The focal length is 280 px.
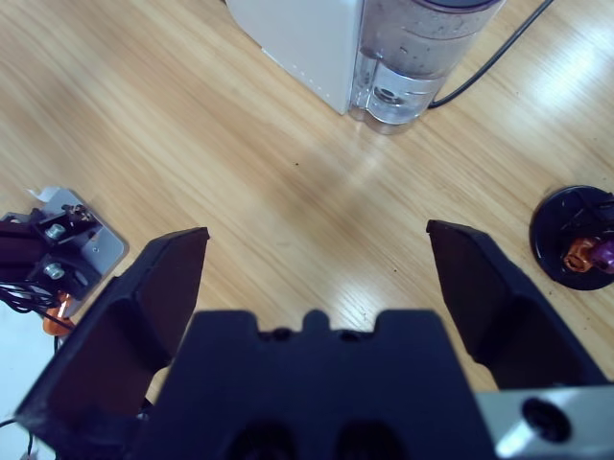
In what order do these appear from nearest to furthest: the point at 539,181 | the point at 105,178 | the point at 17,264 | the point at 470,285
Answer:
the point at 470,285, the point at 17,264, the point at 539,181, the point at 105,178

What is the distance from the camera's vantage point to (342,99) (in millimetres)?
290

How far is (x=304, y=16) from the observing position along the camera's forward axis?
8.75 inches

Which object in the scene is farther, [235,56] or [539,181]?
[235,56]

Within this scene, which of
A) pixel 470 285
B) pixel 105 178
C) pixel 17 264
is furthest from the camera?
pixel 105 178

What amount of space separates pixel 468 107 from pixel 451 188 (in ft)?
0.307

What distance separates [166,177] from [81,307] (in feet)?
0.580

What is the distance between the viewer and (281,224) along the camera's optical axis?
31.7 cm

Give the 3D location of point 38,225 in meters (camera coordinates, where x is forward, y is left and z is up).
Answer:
(0.283, 0.281, 0.018)

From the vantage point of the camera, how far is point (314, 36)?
234 mm

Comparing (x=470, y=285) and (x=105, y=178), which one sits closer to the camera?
(x=470, y=285)

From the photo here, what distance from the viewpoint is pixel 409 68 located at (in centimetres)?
20.9

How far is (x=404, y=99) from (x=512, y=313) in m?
0.232

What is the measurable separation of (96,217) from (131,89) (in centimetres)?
15.7

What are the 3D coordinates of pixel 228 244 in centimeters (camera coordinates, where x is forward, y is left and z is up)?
(31.8, 9.6, -0.1)

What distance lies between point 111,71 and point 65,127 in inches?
3.46

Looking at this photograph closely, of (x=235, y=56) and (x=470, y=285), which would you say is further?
(x=235, y=56)

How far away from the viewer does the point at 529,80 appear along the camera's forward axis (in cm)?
31.4

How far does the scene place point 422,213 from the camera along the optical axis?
1.022 ft

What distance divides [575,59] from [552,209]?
7.19 inches

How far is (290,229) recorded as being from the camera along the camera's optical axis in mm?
316

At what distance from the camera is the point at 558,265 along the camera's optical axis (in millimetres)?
292

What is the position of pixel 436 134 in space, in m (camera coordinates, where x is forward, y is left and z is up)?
(0.316, -0.135, 0.121)
